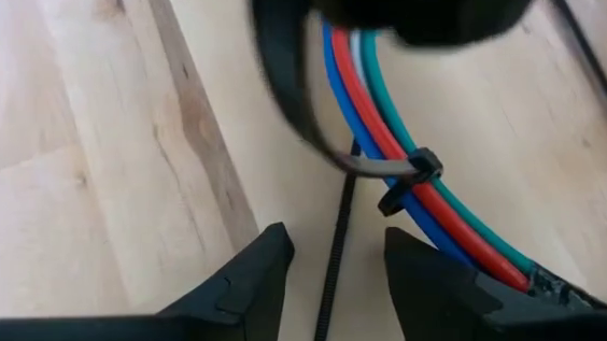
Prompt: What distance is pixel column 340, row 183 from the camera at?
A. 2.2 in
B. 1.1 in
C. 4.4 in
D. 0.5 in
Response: C

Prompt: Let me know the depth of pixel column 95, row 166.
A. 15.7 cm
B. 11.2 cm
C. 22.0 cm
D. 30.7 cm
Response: B

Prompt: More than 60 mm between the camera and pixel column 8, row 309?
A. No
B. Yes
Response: B

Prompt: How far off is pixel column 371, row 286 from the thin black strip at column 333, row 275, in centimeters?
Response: 1.2 cm

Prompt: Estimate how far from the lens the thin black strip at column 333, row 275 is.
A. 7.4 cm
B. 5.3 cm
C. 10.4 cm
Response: C

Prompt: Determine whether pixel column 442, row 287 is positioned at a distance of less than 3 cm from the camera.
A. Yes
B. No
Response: B

